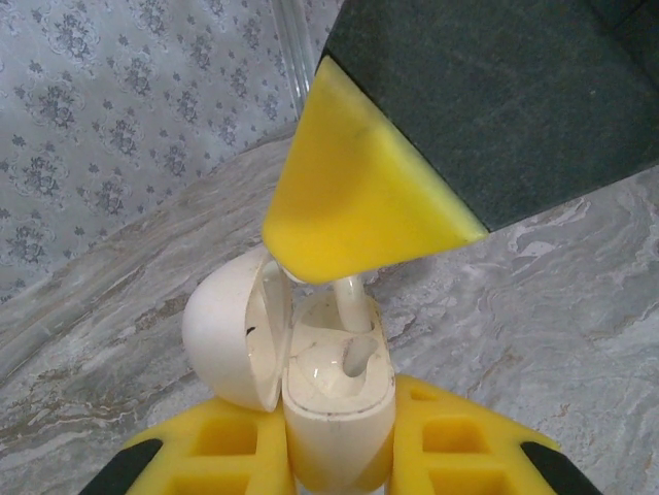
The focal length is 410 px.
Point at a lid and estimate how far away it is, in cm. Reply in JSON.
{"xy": [237, 315], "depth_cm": 6.6}
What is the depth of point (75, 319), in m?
0.42
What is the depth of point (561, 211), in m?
0.42
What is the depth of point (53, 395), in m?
0.34
